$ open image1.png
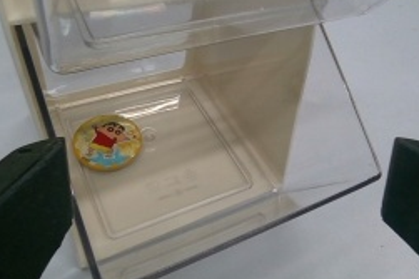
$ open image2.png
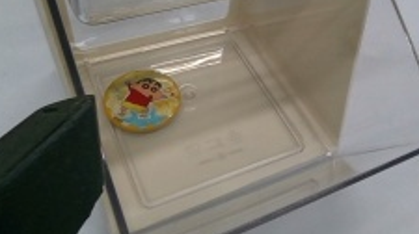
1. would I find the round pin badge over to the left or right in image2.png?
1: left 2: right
1
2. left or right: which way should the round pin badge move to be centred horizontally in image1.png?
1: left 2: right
2
